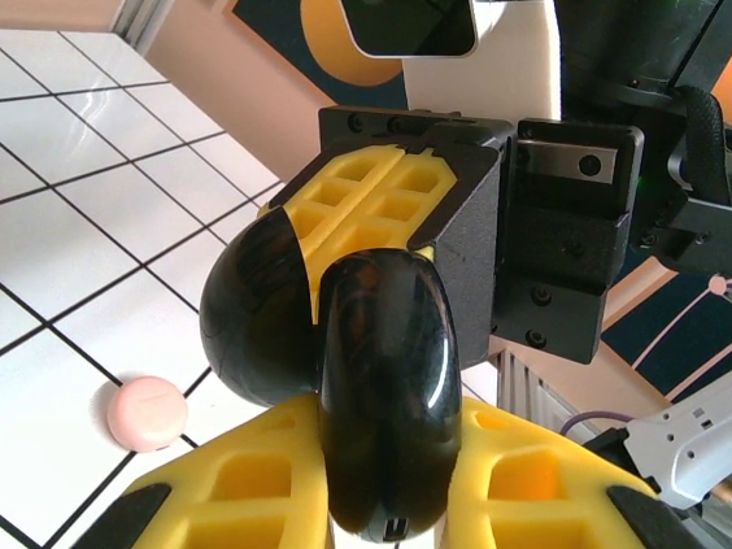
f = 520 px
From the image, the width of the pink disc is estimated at 4.6 cm.
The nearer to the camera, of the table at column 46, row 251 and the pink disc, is the pink disc.
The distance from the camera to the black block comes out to 6.4 cm.
